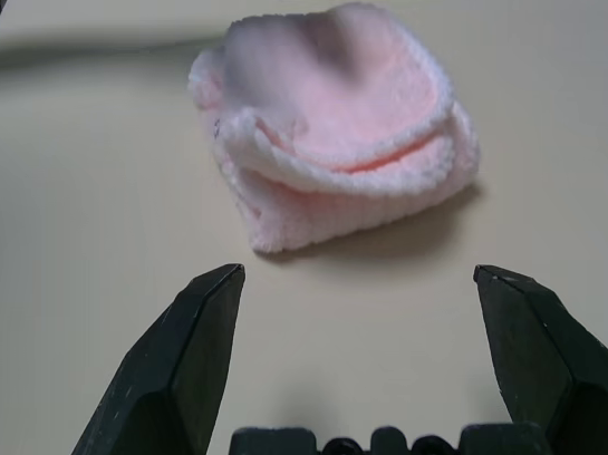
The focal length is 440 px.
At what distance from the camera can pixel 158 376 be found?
0.077 meters

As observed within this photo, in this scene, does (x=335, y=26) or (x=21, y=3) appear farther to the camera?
(x=21, y=3)

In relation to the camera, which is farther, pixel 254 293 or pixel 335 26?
pixel 335 26

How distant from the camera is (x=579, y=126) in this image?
29.9cm

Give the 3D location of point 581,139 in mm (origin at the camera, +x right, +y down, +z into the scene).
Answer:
(184, -58, 289)

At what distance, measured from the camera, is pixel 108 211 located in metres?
0.231

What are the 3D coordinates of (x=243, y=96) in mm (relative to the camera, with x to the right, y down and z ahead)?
(-33, -71, 242)

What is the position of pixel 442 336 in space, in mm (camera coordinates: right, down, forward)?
(59, 47, 185)

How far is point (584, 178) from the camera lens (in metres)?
0.260

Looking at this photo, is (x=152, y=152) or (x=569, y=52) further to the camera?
(x=569, y=52)

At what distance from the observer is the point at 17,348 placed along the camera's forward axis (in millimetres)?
176

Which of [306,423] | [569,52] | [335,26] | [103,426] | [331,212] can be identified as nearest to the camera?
[103,426]

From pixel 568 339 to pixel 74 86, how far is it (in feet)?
1.120

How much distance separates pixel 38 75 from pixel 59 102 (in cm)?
4.5

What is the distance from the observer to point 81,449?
6.6 cm

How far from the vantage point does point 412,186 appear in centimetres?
20.2

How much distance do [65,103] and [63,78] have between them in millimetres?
36

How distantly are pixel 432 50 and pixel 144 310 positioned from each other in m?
0.313

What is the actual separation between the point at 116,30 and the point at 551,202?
0.365 metres

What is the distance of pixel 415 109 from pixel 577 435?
0.176m

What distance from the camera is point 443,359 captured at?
6.98 inches

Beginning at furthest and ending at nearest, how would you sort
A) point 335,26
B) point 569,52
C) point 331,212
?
point 569,52, point 335,26, point 331,212

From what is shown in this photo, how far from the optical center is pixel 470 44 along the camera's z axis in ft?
1.255
